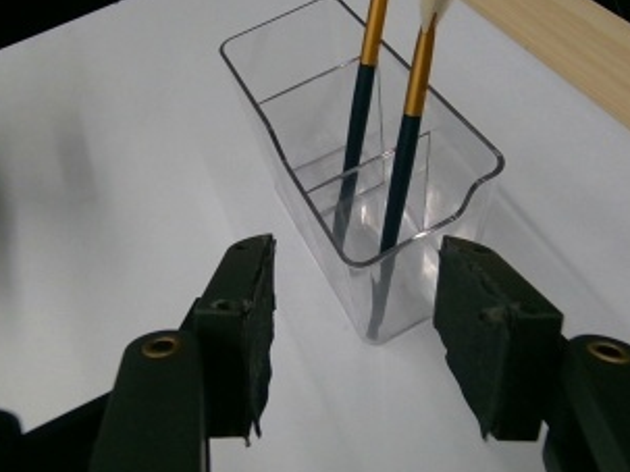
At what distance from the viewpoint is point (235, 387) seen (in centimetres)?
7.4

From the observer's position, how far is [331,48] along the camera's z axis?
0.751ft

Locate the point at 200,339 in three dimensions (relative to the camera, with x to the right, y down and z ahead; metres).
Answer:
(-0.018, 0.016, 0.071)

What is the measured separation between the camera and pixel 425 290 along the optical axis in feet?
0.648

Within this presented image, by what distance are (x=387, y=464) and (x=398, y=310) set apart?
2.64 inches

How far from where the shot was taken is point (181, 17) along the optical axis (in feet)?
1.351

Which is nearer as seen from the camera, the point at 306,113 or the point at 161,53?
the point at 306,113

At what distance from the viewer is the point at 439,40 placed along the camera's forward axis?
13.43 inches

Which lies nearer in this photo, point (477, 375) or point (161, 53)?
point (477, 375)

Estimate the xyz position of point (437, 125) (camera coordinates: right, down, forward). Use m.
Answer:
(0.048, -0.043, 0.177)

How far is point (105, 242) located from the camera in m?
0.290

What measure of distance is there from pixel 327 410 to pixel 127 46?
35.8 cm

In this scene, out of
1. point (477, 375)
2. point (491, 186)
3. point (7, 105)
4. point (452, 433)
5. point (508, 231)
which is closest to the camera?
point (477, 375)

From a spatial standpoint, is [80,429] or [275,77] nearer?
[80,429]

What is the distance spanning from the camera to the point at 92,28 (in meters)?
0.426

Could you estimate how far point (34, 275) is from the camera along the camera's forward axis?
0.286 meters

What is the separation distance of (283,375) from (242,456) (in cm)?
4.1

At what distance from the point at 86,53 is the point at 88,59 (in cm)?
1.1

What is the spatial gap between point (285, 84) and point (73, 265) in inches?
6.96

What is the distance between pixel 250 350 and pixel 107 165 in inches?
11.75

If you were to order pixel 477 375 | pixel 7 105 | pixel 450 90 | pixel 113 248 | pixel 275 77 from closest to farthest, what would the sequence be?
pixel 477 375, pixel 275 77, pixel 113 248, pixel 450 90, pixel 7 105

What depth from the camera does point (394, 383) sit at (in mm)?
215

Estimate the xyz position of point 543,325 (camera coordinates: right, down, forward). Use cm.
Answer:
(3.5, 1.4, 6.9)
